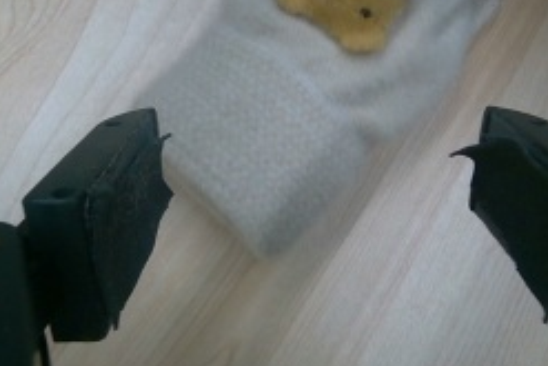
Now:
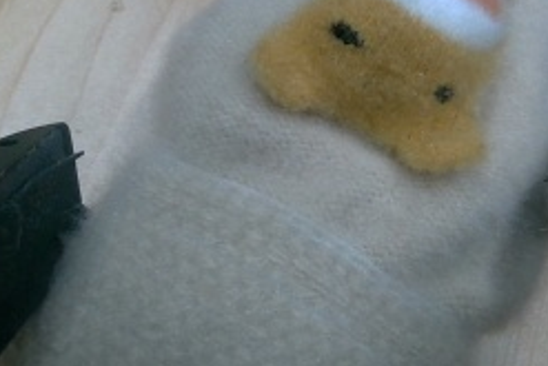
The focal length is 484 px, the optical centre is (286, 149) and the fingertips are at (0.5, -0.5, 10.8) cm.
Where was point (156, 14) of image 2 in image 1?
out of view
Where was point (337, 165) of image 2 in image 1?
[309, 42]
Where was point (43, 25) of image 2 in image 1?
out of view
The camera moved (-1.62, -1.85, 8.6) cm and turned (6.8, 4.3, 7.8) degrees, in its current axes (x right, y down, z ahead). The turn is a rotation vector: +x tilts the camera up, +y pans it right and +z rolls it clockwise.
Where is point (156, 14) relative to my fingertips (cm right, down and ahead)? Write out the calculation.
In image 1: out of view, so can't triangulate
Depth by eye ≈ 14.0 cm
Right of the camera = (x - centre x) · depth / focal length = (156 - 286) · 14.0 / 484 = -3.8 cm
Down from the camera = (y - centre y) · depth / focal length = (14 - 149) · 14.0 / 484 = -3.9 cm
From the fingertips = (right, down, depth) - fingertips = (-3.8, -3.9, 14.0) - (0.5, -0.5, 10.8) = (-4.3, -3.4, 3.2) cm
Between the fingers? no
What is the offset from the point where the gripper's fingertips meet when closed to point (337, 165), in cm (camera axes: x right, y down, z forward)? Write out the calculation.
In image 1: (309, 42)
Lens distortion: small
With the camera's turn undone = (309, 42) rotated by (-6.8, -4.3, -7.8) degrees = (262, 101)
Parallax in x = 262 - 337 = -75 px
Pixels from centre = 262 - 286 = -24 px
Depth = (focal length · move right - pixels from centre · move ahead) / parallax = (484 · (-1.62) - (-24) · 8.6) / (-75) = (-784.08 - (-206.4)) / (-75) = -577.68 / (-75) = 7.7 cm
Right of the camera = (x - centre x) · depth / focal length = (337 - 286) · 7.7 / 484 = 0.8 cm
Down from the camera = (y - centre y) · depth / focal length = (165 - 149) · 7.7 / 484 = 0.3 cm
From the fingertips = (right, down, depth) - fingertips = (0.8, 0.3, 7.7) - (0.5, -0.5, 10.8) = (0.3, 0.8, -3.1) cm
Between the fingers? maybe
